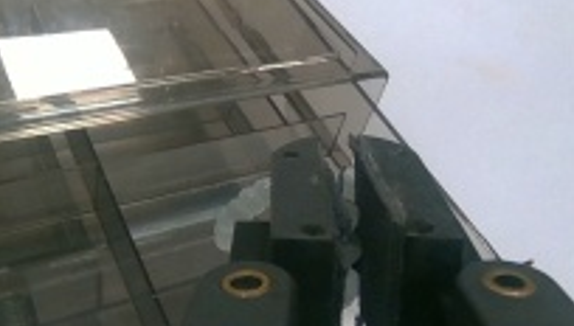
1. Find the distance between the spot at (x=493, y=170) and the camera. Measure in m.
0.321m.
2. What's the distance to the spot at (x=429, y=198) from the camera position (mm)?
88mm.
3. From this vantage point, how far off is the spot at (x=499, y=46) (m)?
0.415m.
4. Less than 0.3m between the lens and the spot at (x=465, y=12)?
No.
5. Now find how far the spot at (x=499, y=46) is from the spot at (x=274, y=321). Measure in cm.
39.0cm.
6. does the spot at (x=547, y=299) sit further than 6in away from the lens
No.
